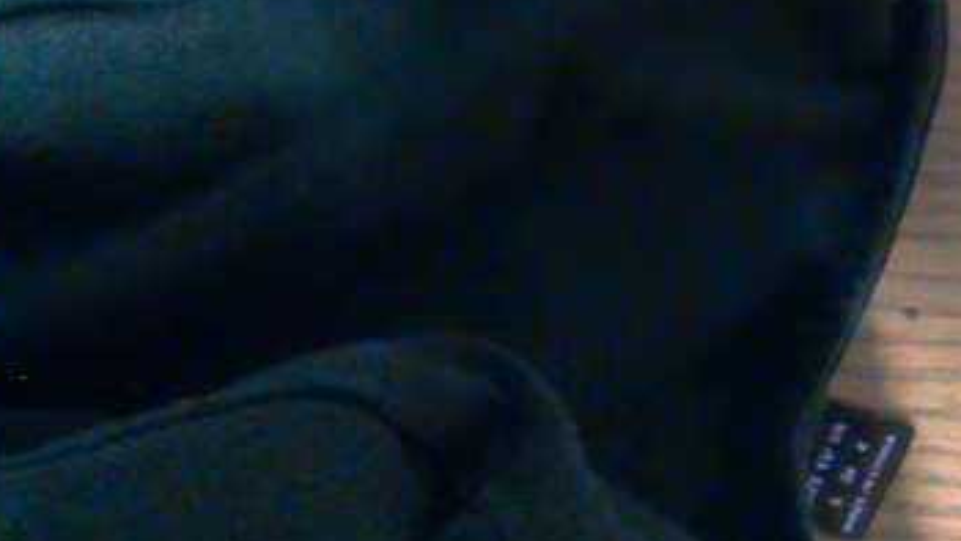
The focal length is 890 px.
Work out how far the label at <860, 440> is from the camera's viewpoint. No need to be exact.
Looks like 5 in.
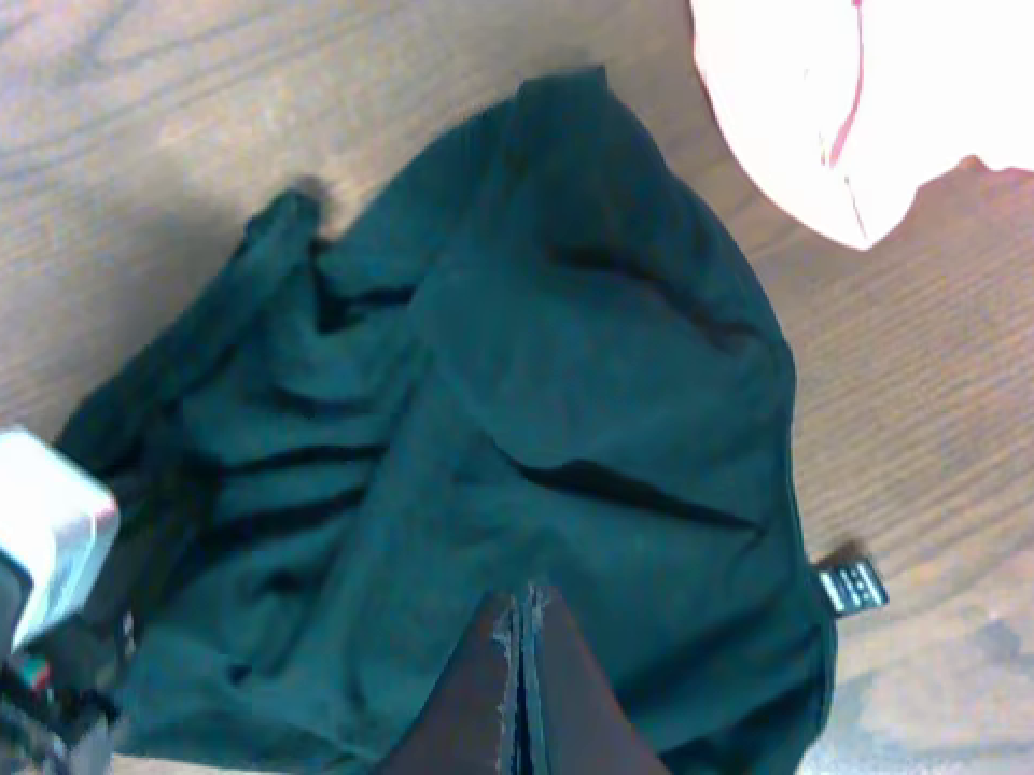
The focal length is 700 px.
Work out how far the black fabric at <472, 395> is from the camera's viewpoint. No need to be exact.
Looks like 12 in.
